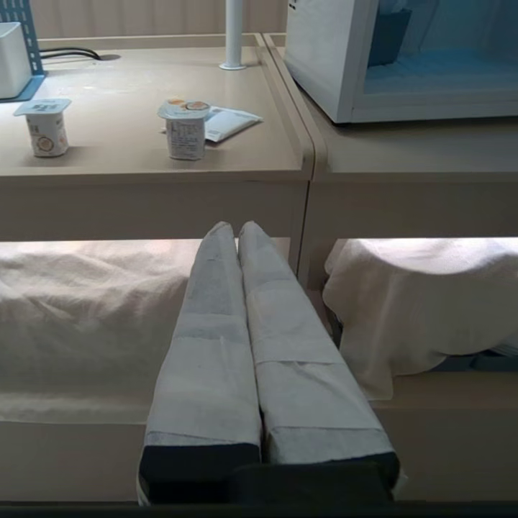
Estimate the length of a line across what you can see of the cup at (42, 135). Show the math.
Actual size ≈ 7.5 cm
Edges: (42, 99), (42, 157)
Apparent size = 157 − 99 = 58 px
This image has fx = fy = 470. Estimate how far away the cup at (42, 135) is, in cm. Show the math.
Depth = focal length × actual size / apparent size = 470 × 7.5 / 58 = 60.8 cm
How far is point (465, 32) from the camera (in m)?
0.80
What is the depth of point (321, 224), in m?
0.63
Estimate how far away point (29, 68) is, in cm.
90.2
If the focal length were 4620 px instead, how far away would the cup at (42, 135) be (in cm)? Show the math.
Depth = focal length × actual size / apparent size = 4620 × 7.5 / 58 = 597.4 cm
